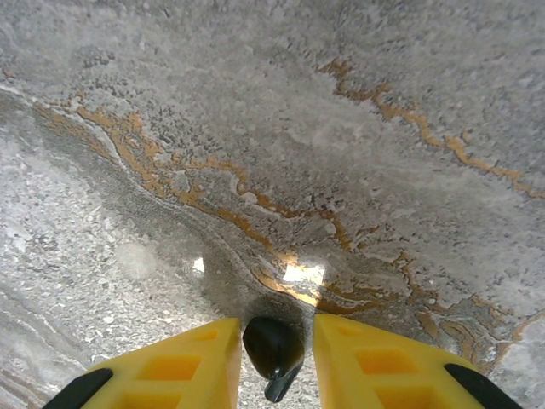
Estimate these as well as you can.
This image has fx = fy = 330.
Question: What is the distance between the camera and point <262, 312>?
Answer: 9 cm.

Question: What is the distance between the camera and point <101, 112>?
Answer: 8 cm.

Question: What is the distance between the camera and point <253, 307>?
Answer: 9 cm.

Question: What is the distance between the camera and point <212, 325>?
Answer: 8 cm.

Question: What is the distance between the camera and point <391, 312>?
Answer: 9 cm.

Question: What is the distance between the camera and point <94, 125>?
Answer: 8 cm.

